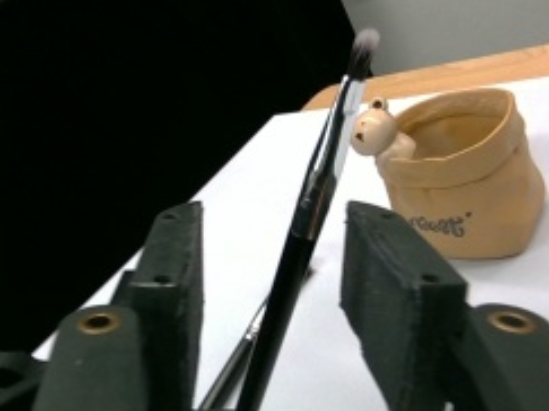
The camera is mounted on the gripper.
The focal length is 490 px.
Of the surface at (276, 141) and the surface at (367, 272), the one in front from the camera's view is the surface at (367, 272).
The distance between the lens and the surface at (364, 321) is 10 cm.
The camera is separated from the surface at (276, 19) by 151 cm.
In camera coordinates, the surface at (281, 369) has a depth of 30 cm.
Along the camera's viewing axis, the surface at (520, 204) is 27 cm out.
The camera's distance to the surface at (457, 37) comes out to 154 cm.
